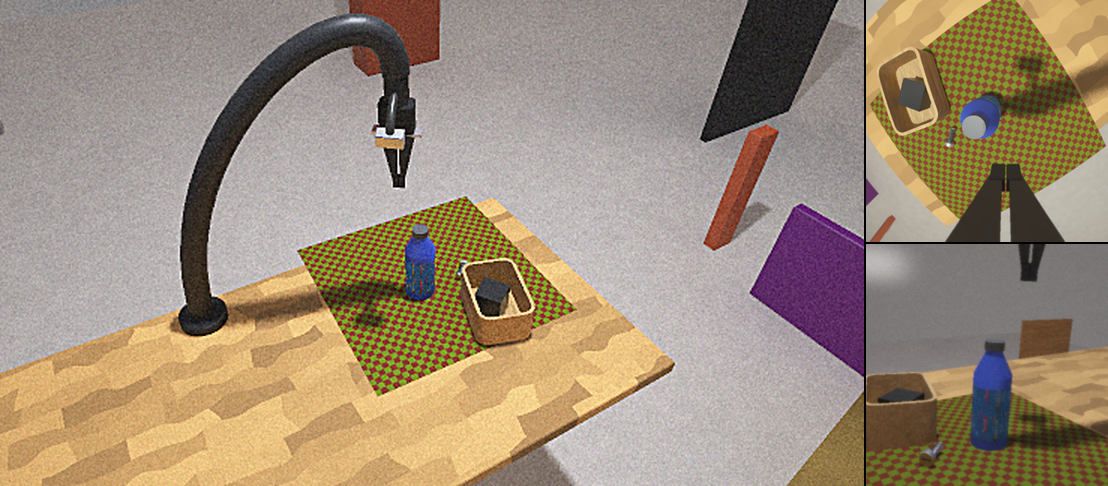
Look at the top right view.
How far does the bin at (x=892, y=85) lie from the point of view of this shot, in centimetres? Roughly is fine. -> 36
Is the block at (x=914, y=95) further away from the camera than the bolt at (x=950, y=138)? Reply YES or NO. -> NO
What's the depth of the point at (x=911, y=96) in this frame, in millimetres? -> 333
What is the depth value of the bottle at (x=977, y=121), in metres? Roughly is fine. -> 0.22
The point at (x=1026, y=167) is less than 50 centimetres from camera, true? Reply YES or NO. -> YES
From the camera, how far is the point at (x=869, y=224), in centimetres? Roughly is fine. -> 157
